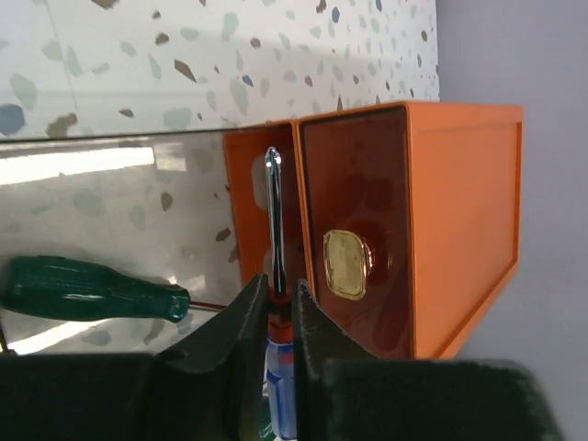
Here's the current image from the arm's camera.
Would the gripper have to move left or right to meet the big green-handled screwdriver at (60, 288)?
left
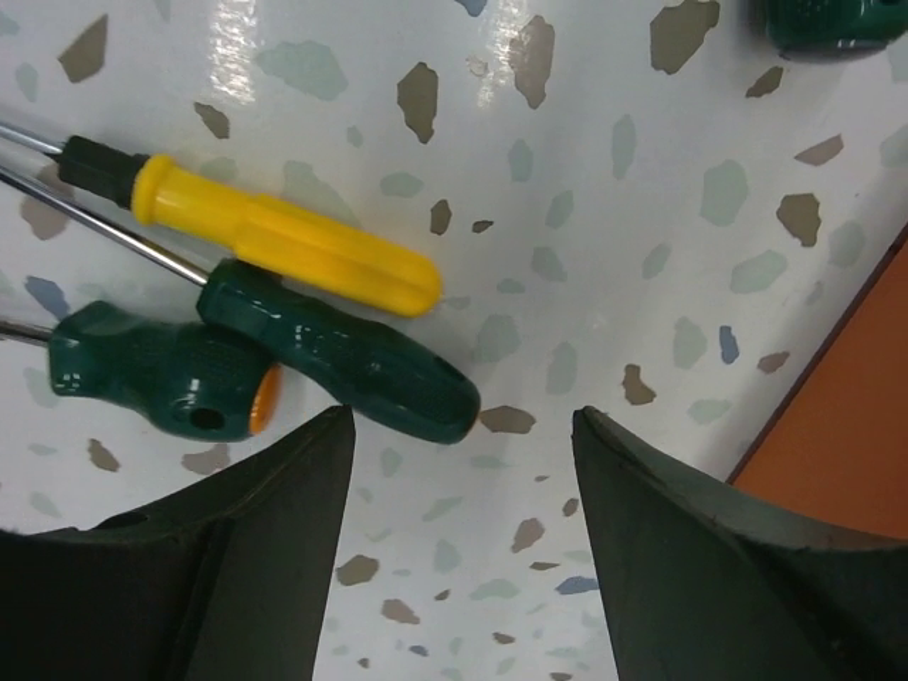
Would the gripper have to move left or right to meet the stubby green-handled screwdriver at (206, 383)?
left
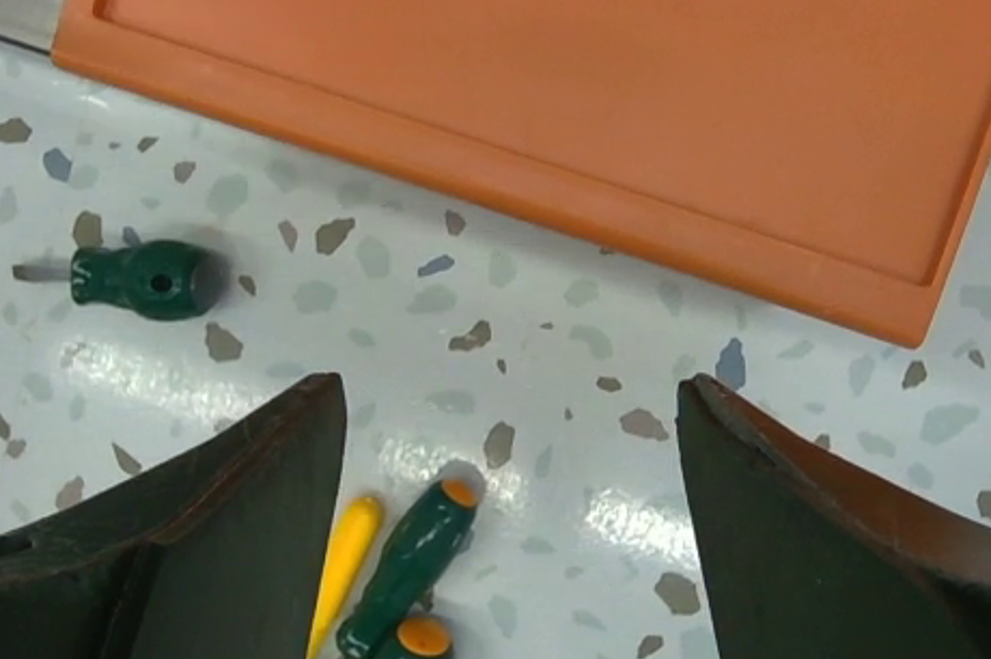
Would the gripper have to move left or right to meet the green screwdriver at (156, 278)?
left
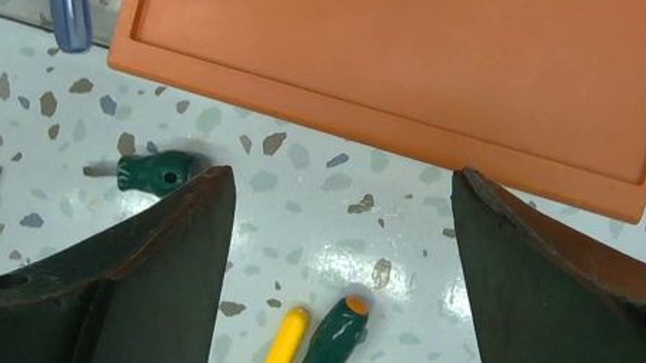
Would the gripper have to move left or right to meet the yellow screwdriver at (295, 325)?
left
